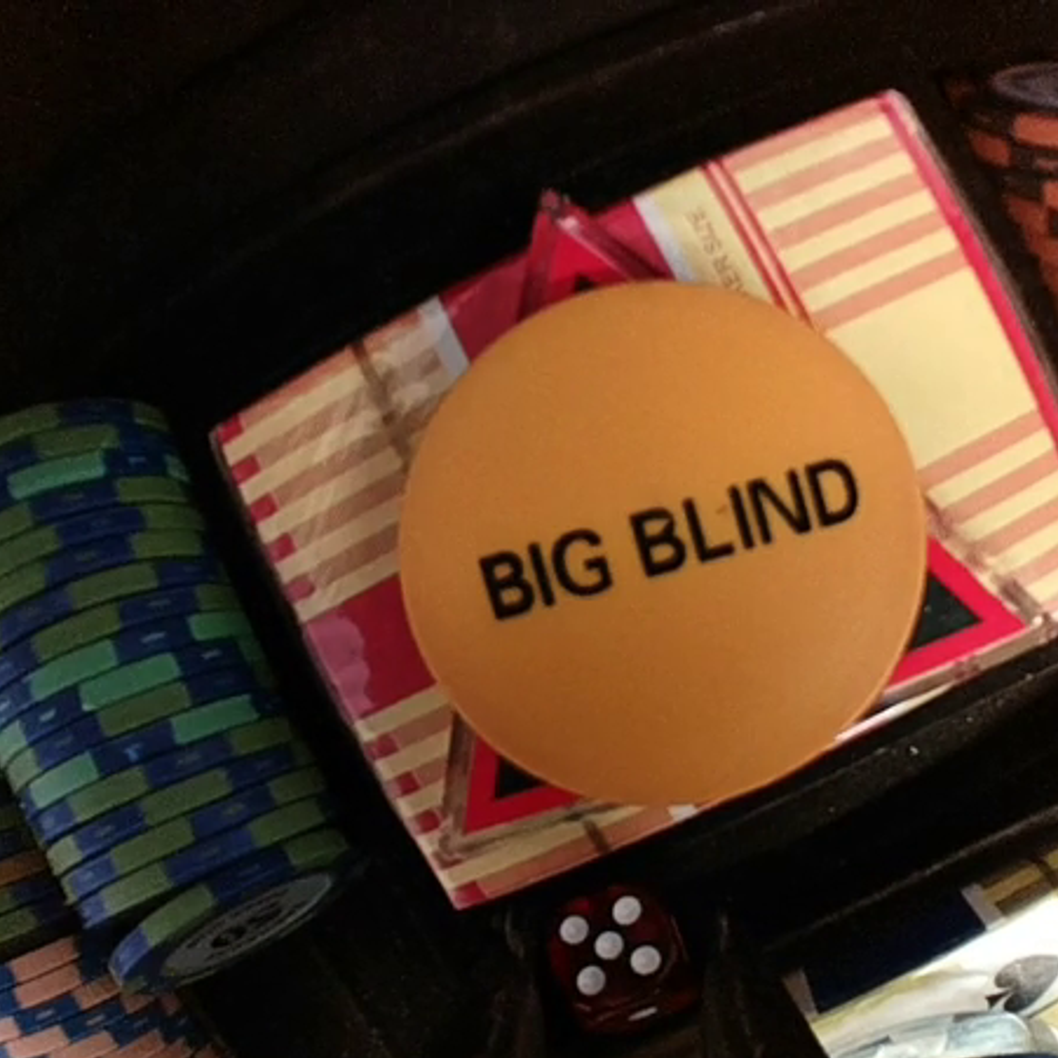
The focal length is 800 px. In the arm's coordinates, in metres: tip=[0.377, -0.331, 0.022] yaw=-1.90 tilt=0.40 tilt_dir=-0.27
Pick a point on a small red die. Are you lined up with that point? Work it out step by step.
Small red die: pixel (618, 960)
Spot straight below the gripper: (622, 955)
Offset right in the image ≈ -0.001 m
Offset up in the image ≈ 0.002 m
Image right, in the arm's axes = (cos(yaw), sin(yaw)) = (cos(-1.90), sin(-1.90)) = (-0.323, -0.946)
Image up, in the arm's axes = (-sin(yaw), cos(yaw)) = (0.946, -0.323)
Move = offset right · image right + offset up · image up = -0.001 · (-0.323, -0.946) + 0.002 · (0.946, -0.323) = (0.002, 0.000) m
New position = tip + move = (0.377, -0.331) + (0.002, 0.000) = (0.379, -0.331) m
Length of the move = √(0.002² + 0.000²) = 0.002 m
Lined up (within 0.02 m)? 0.002 < 0.02, so yes
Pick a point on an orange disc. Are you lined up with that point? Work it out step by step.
Orange disc: pixel (665, 533)
Spot straight below the gripper: (622, 955)
Offset right in the image ≈ 0.005 m
Offset up in the image ≈ 0.054 m
Image right, in the arm's axes = (cos(yaw), sin(yaw)) = (cos(-1.90), sin(-1.90)) = (-0.323, -0.946)
Image up, in the arm's axes = (-sin(yaw), cos(yaw)) = (0.946, -0.323)
Move = offset right · image right + offset up · image up = 0.005 · (-0.323, -0.946) + 0.054 · (0.946, -0.323) = (0.049, -0.022) m
New position = tip + move = (0.377, -0.331) + (0.049, -0.022) = (0.426, -0.353) m
Length of the move = √(0.049² + (-0.022)²) = 0.054 m
Lined up (within 0.02 m)? 0.054 ≥ 0.02, so no
